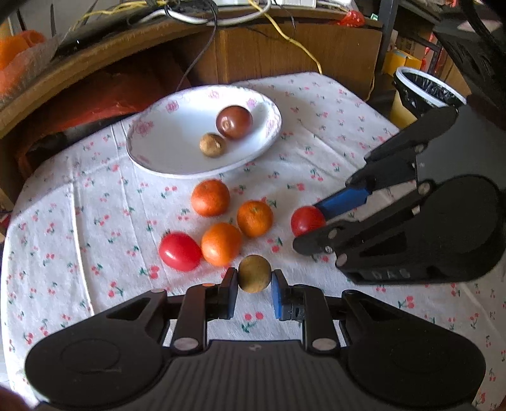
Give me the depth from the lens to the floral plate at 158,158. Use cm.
24.2 cm

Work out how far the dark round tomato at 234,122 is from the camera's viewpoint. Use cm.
23.8 cm

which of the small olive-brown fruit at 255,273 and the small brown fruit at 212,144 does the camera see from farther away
The small brown fruit

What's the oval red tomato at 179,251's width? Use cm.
3.4 cm

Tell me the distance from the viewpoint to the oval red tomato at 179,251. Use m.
0.166 m

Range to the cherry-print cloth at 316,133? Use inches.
11.0 in

